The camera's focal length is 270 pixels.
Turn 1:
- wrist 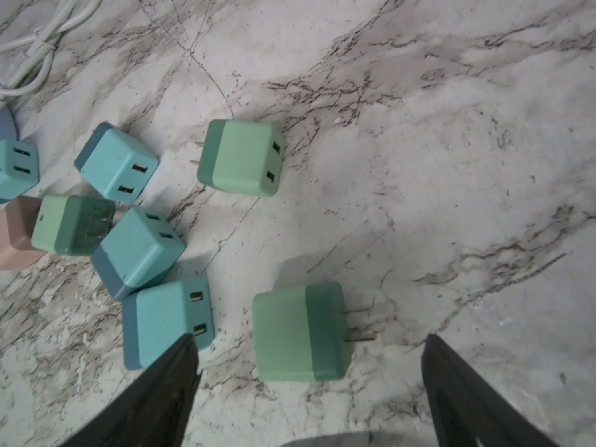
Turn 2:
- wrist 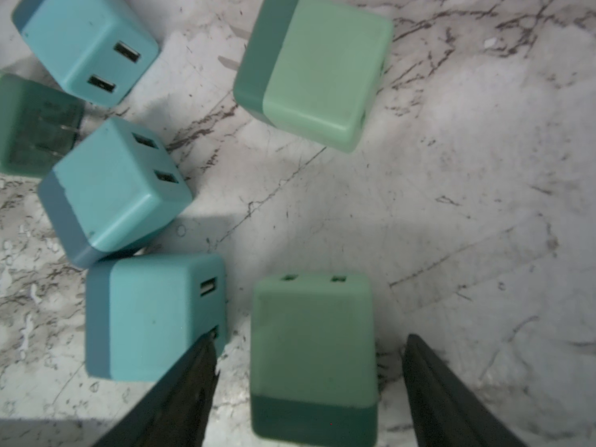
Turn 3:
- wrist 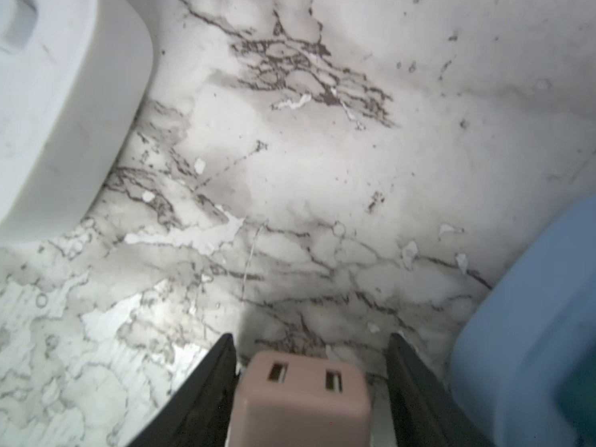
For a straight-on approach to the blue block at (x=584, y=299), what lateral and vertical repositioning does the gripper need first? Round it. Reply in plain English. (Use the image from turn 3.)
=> The offset is 0.07 m to the right and 0.04 m up.
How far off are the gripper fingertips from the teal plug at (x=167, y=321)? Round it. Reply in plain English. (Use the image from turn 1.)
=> I estimate 0.10 m.
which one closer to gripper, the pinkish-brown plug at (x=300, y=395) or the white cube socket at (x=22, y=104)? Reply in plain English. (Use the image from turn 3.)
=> I'd say the pinkish-brown plug.
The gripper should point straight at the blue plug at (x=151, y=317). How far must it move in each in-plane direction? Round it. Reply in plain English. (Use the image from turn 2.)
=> Slide 0.06 m to the left and 0.01 m up.
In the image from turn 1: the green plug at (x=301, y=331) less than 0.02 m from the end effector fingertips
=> no
